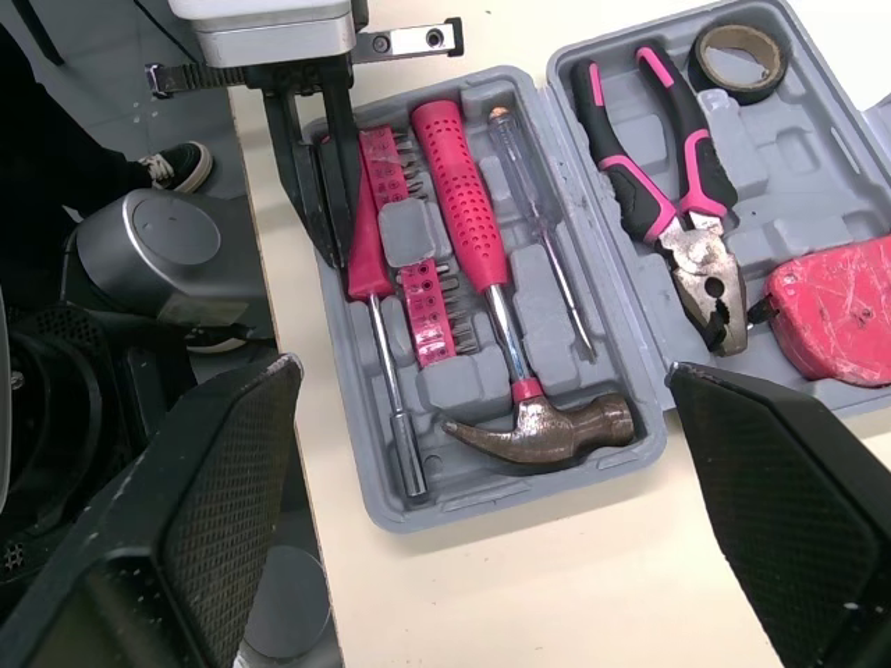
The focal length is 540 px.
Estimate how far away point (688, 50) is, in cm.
25.8
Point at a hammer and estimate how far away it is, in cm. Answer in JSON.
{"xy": [549, 434], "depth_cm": 20.5}
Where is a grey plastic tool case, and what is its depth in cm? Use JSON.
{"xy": [805, 160], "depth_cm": 24.1}
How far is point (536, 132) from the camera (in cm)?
24.4
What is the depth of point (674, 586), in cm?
20.4
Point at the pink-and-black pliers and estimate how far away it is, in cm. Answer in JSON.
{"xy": [685, 233], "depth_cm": 22.6}
